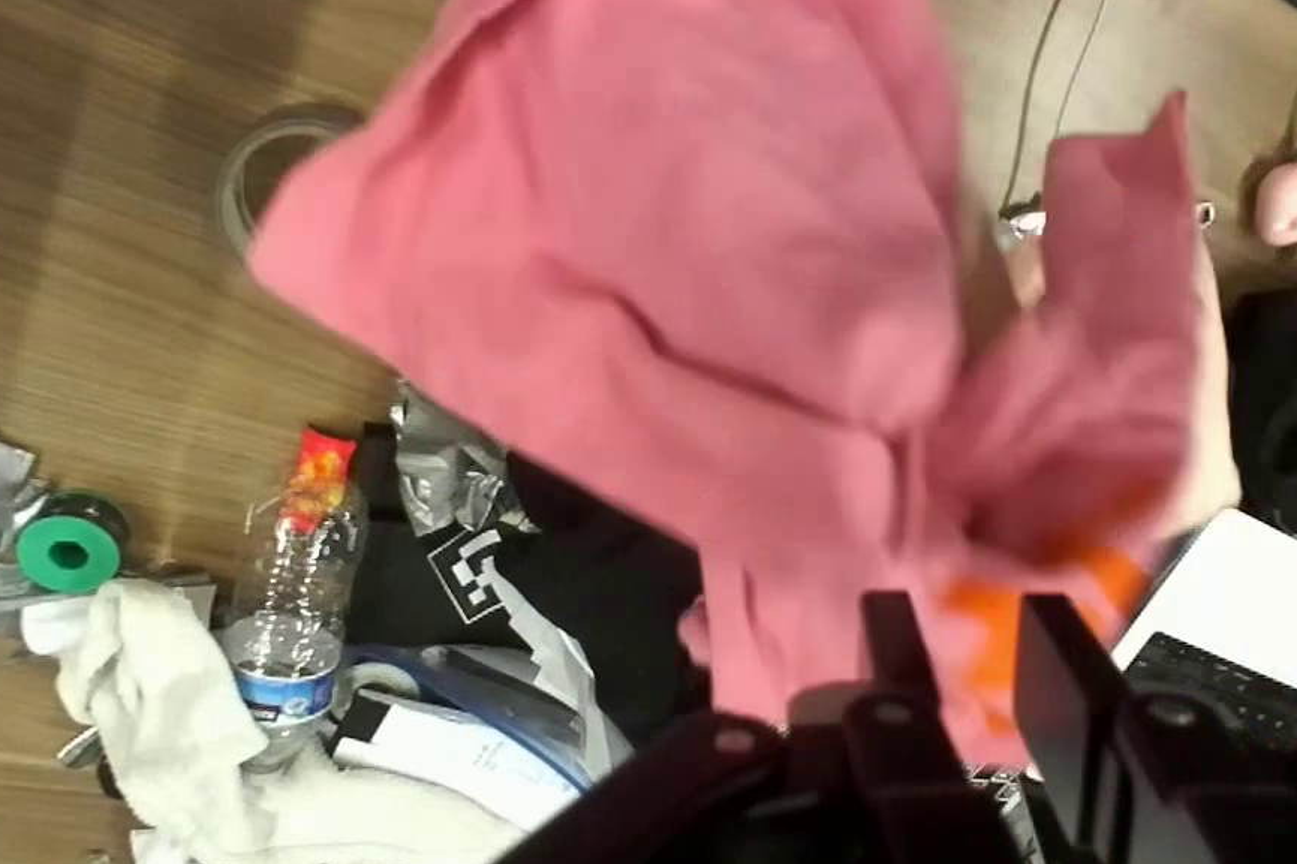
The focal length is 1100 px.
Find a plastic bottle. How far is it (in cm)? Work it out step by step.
Position in the image: (307, 520)
Opposite edges: (255, 771), (326, 437)
Span in the image = sqrt((326 - 255)^2 + (771 - 437)^2) = 341 px
True span: about 21.1 cm
Depth = focal length * true span / span in the image = 1100 * 21.1 / 341 = 68.1 cm
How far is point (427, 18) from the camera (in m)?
0.553
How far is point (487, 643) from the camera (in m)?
0.692
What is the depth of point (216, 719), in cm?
63.7
